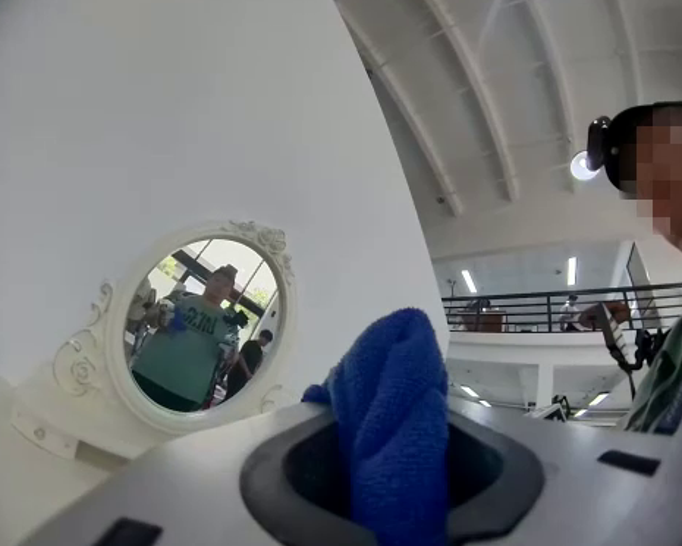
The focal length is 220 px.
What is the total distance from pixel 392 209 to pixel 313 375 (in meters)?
1.091

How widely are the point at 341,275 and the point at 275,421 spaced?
93.6 cm

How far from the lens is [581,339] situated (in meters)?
2.071

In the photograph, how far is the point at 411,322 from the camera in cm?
8.5

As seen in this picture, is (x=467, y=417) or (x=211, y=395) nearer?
(x=467, y=417)

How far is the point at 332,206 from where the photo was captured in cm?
102.2

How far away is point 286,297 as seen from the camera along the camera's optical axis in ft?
2.639

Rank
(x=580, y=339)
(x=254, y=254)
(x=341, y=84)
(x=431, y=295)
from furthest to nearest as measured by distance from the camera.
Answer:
(x=580, y=339)
(x=431, y=295)
(x=341, y=84)
(x=254, y=254)

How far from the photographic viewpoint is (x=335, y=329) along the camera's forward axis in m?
0.952

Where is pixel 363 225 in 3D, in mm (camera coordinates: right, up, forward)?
(113, 255, 1170)

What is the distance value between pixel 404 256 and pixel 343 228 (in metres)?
0.573

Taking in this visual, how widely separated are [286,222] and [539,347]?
152.77 inches

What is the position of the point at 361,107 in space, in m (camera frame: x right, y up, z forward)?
(0.094, 1.088, 1.282)

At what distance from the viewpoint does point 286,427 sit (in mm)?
75

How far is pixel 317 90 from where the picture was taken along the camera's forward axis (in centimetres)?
101.3

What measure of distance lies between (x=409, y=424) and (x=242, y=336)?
77.9 cm

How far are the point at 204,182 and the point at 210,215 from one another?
4.30 inches

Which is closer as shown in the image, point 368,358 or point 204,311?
point 368,358

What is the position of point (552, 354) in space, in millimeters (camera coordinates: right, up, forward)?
(3156, -1253, 2309)

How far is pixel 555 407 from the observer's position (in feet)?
0.689

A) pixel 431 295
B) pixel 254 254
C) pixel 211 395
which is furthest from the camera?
pixel 431 295

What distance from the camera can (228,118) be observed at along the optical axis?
2.308 feet
